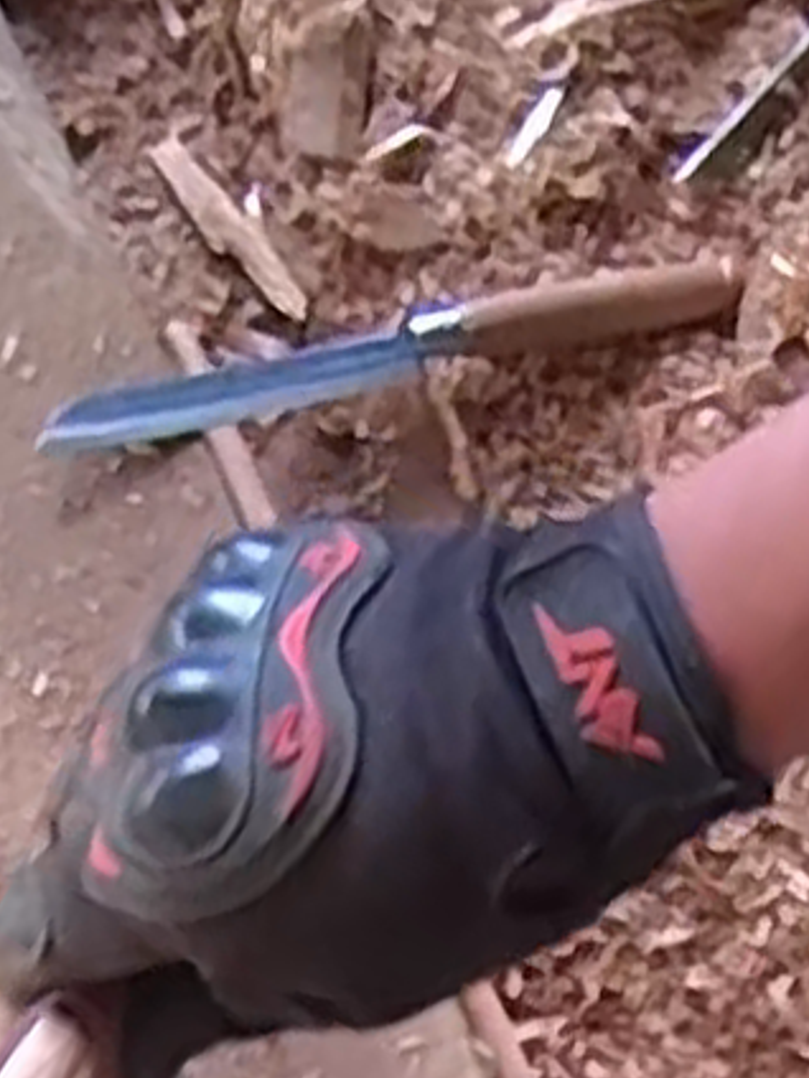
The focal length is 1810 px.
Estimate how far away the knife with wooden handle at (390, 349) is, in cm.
52.4
